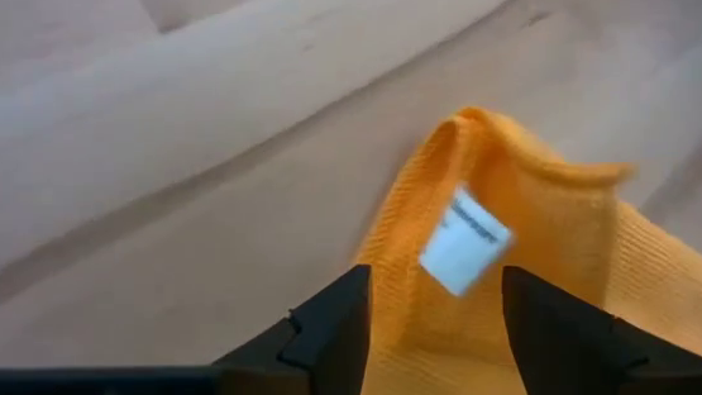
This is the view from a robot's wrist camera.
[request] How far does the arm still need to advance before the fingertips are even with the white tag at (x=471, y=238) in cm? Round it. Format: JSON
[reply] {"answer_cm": 1}
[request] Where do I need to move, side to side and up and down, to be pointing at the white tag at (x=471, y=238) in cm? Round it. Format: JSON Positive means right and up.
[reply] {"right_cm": 1, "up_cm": 1}
